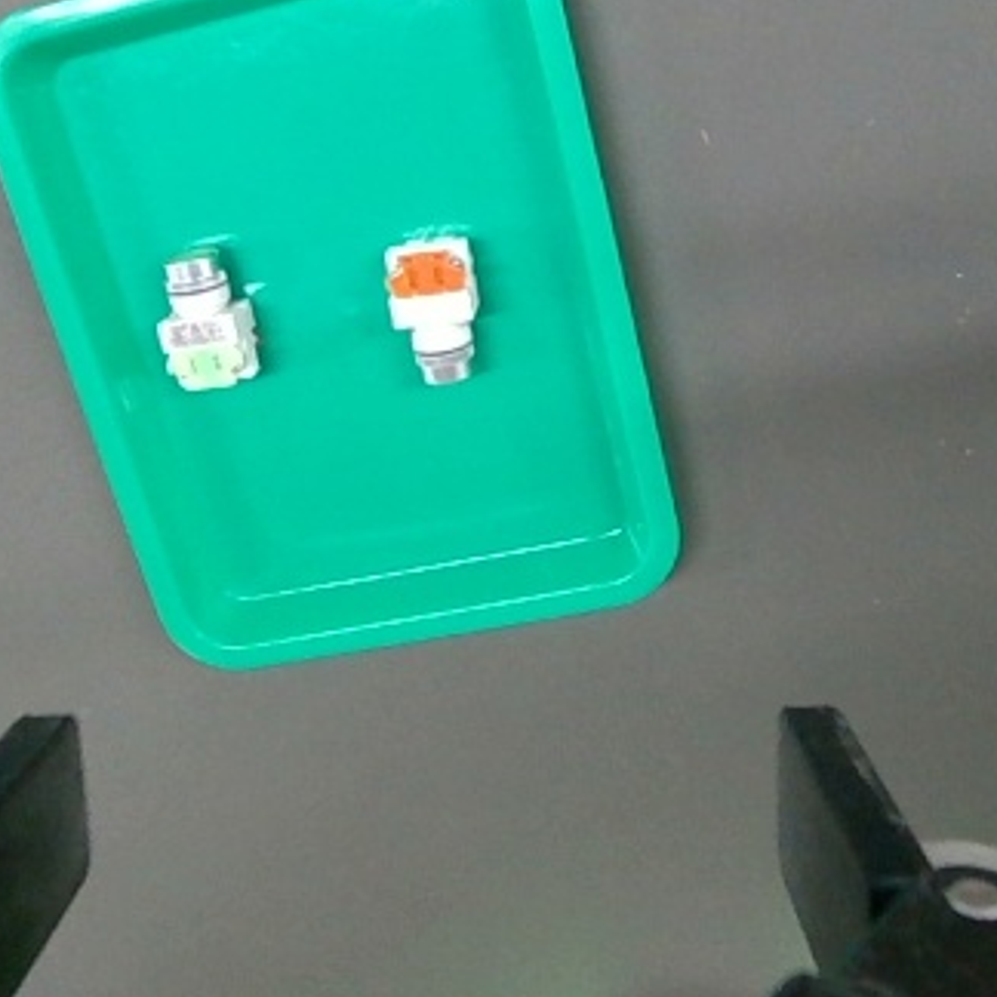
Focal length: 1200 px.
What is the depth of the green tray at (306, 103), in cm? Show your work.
Real span: about 26.2 cm
Opposite edges: (68, 367), (611, 231)
Span in pixels = sqrt((611 - 68)^2 + (367 - 231)^2) = 560 px
Distance from the camera = focal length * real span / span in pixels = 1200 * 26.2 / 560 = 56.1 cm
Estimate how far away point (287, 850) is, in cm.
66.7
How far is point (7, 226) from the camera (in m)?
0.572
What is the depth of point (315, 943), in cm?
68.5
